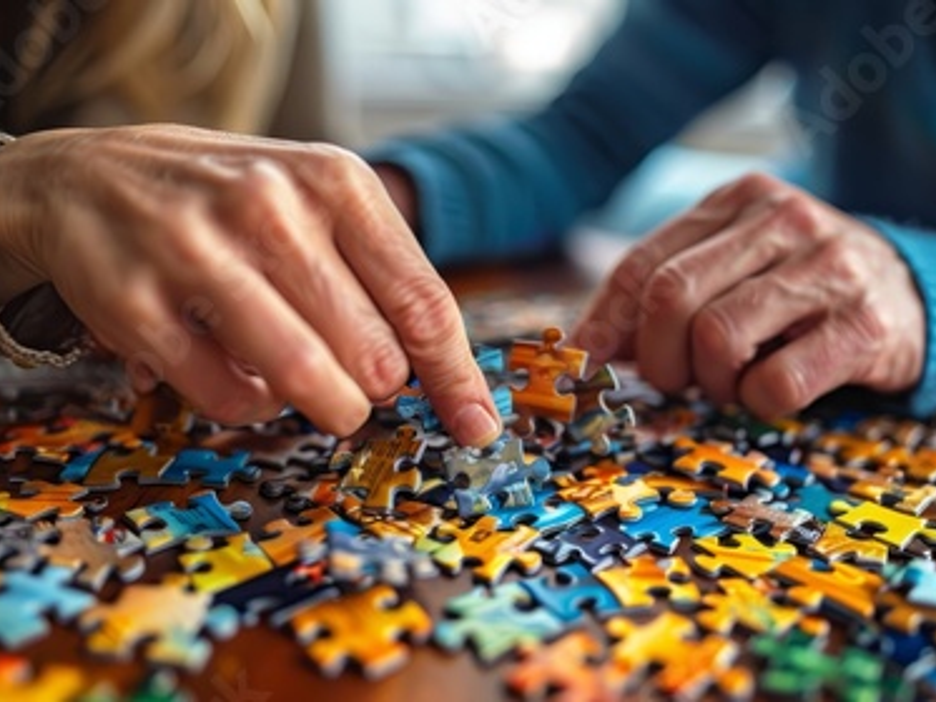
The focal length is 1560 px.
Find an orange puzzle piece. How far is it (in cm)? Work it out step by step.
Pixel: (362, 630)
Opposite edges: (297, 635), (432, 625)
Apparent span = √((432 - 297)² + (635 - 625)²) = 135 px
Actual span ≈ 2.3 cm
Depth = focal length × actual span / apparent span = 1560 × 2.3 / 135 = 26.6 cm
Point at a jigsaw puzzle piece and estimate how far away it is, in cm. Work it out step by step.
Pixel: (156, 625)
Opposite edges: (81, 625), (234, 623)
Apparent span = √((234 - 81)² + (625 - 623)²) = 153 px
Actual span ≈ 2.6 cm
Depth = focal length × actual span / apparent span = 1560 × 2.6 / 153 = 26.5 cm
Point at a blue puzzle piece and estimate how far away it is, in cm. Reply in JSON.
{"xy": [26, 605], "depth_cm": 26.3}
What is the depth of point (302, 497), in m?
0.311
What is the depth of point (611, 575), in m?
0.286
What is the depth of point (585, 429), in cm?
34.4
